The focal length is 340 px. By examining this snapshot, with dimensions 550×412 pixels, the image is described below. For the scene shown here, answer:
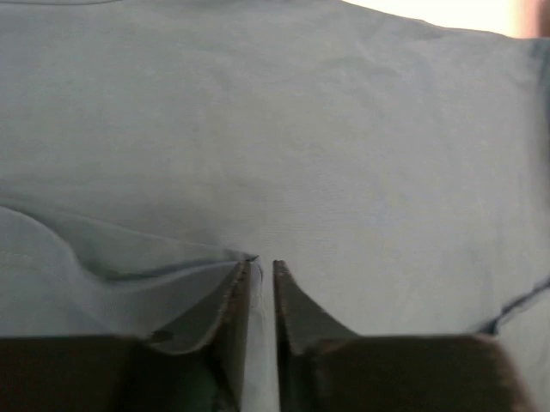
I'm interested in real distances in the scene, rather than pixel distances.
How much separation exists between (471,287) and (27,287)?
1.026 feet

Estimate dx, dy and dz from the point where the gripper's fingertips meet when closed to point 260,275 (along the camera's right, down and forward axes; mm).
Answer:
(-3, 13, 41)

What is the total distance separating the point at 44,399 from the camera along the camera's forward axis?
3.0 cm

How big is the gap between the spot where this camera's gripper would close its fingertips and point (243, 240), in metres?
0.039

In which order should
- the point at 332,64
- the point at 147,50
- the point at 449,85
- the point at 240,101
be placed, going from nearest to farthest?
1. the point at 147,50
2. the point at 240,101
3. the point at 332,64
4. the point at 449,85

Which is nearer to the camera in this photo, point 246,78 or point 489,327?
point 246,78

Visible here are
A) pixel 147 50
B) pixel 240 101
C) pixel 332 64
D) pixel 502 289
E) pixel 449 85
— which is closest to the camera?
pixel 147 50

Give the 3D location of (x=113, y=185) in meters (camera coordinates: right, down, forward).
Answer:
(-0.077, -0.011, 0.154)

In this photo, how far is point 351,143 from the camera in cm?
22.6

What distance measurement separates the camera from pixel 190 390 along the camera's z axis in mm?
52

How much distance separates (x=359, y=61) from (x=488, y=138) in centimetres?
16.3

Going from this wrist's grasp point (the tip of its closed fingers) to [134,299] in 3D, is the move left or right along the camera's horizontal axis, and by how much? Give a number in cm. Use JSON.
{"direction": "left", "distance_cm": 6.0}

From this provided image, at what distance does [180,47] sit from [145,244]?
10.1cm

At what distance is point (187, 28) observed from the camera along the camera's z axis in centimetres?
17.3

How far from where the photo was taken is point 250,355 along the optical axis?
0.184 m

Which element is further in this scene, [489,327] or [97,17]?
[489,327]

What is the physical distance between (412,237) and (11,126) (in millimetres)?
247

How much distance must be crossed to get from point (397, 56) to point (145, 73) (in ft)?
0.609

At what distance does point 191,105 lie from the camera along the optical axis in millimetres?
173

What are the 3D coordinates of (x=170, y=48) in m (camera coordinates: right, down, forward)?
(-0.056, -0.081, 0.169)

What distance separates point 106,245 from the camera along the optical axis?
15.1cm

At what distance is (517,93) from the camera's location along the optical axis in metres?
0.339

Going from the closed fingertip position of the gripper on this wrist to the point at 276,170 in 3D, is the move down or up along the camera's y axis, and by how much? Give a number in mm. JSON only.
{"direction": "up", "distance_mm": 47}

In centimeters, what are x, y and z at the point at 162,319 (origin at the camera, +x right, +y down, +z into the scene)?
(-5.8, 5.4, 16.3)

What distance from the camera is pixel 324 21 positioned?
21.8cm

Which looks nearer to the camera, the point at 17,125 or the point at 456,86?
the point at 17,125

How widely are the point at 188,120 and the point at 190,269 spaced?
2.99 inches
